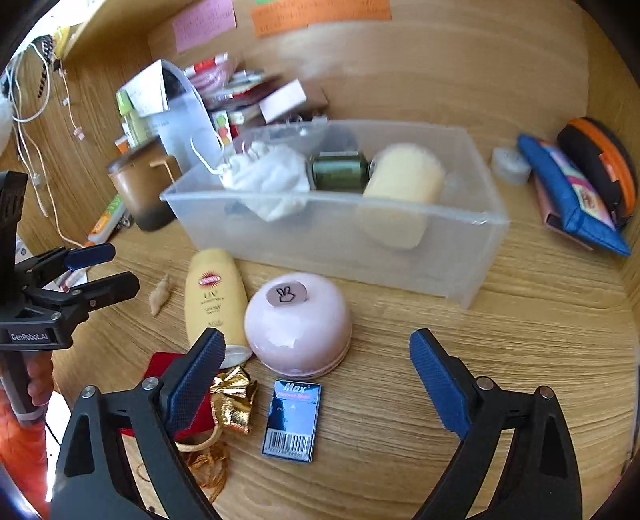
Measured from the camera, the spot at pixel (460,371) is 0.072 meters away.
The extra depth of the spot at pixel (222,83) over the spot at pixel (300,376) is 0.131 meters.
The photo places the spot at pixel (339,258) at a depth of 0.168 meters.
